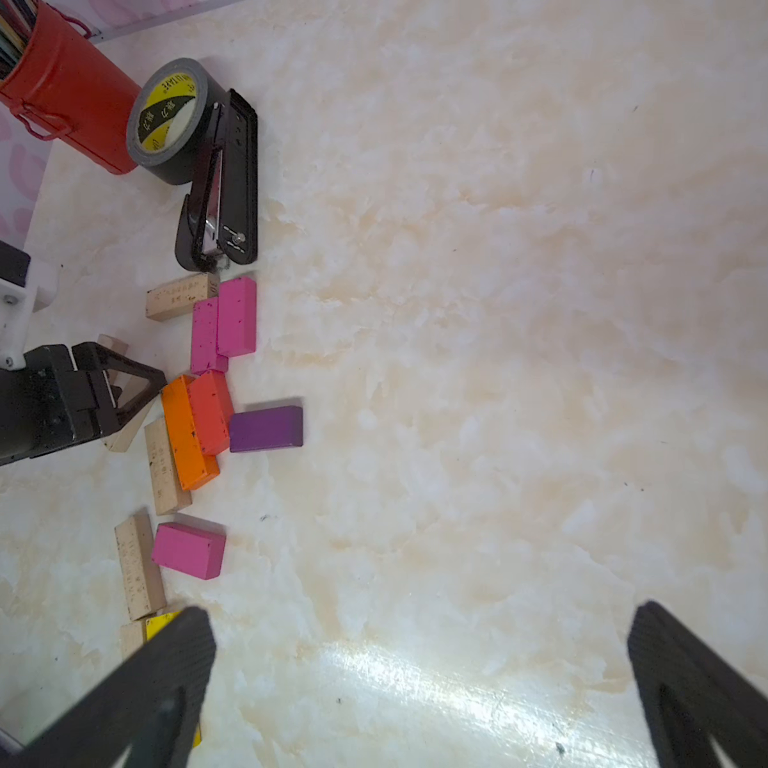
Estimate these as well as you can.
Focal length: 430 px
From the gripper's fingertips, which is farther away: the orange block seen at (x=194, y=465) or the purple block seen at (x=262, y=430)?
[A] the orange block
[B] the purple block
A
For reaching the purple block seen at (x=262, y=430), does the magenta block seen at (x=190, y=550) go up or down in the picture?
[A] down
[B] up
B
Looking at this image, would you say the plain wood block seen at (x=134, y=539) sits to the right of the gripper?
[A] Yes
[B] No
B
